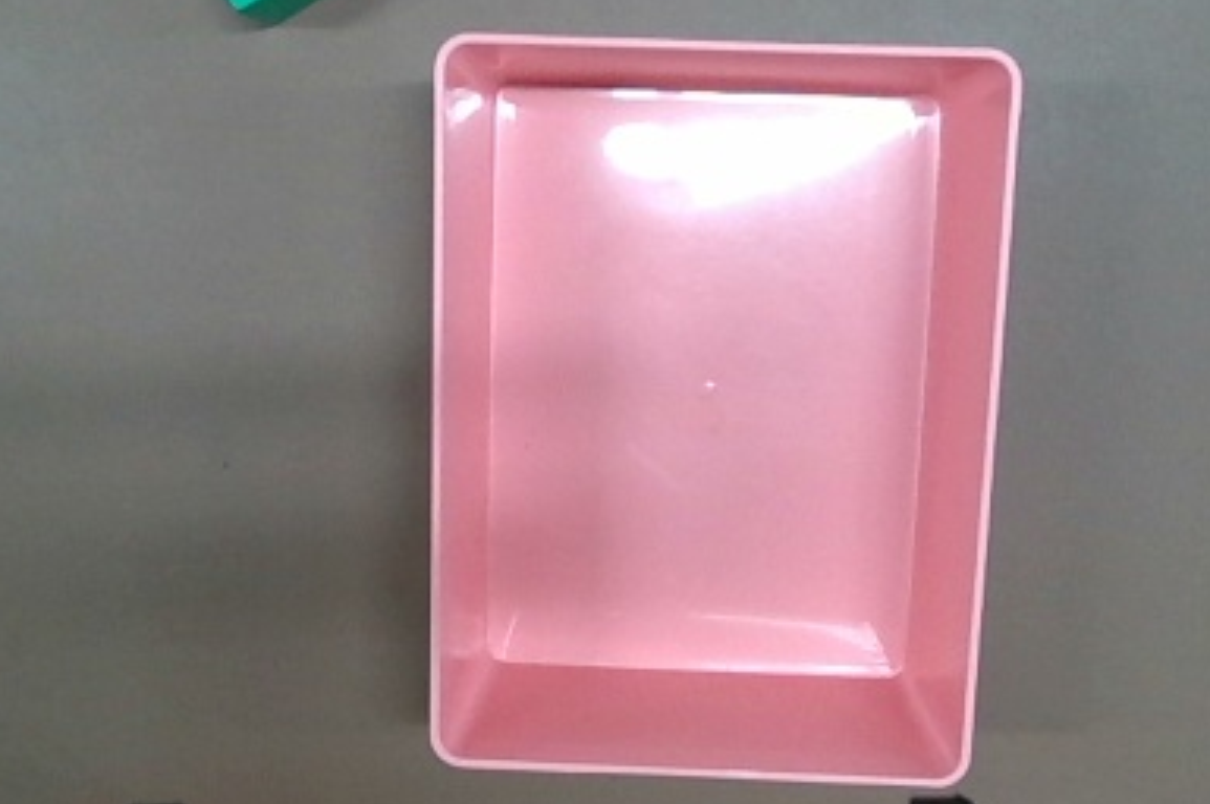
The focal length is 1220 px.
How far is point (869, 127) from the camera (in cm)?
59.4
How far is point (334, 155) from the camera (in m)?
0.60
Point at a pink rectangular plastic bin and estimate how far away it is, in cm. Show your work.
Location: (727, 259)
Endpoints: (708, 775), (729, 46)
Size in the image = √((729 - 708)² + (775 - 46)²) = 729 px
Real size ≈ 32.7 cm
Depth = focal length · real size / size in the image = 1220 · 32.7 / 729 = 54.7 cm
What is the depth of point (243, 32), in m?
0.60
